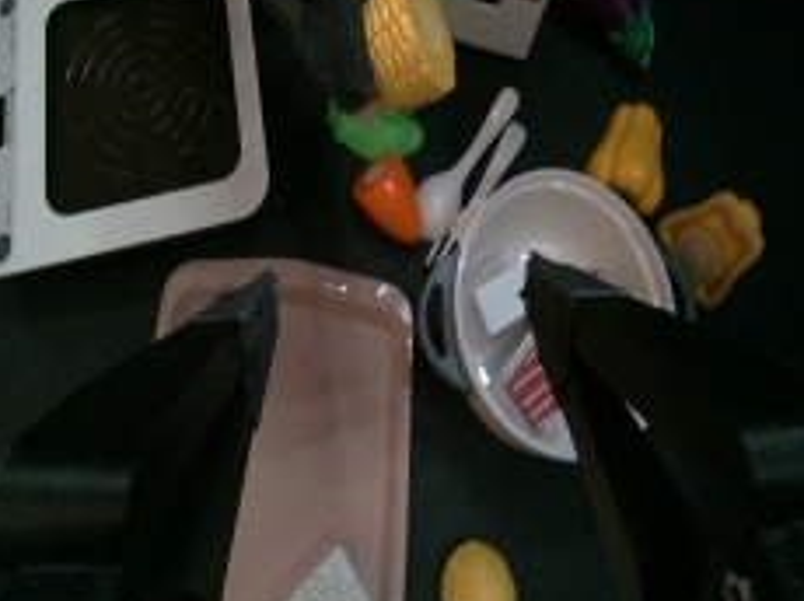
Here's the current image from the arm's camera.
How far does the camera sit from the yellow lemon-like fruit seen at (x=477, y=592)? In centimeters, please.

27cm or so.

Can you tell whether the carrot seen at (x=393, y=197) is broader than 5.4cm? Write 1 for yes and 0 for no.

0

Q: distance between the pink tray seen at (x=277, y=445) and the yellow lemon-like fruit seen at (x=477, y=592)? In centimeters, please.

About 12cm.

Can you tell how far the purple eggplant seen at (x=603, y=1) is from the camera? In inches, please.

It's roughly 15in from the lens.

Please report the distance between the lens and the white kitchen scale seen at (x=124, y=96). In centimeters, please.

Somewhere near 33cm.

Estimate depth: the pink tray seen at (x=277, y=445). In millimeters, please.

That's 304mm.

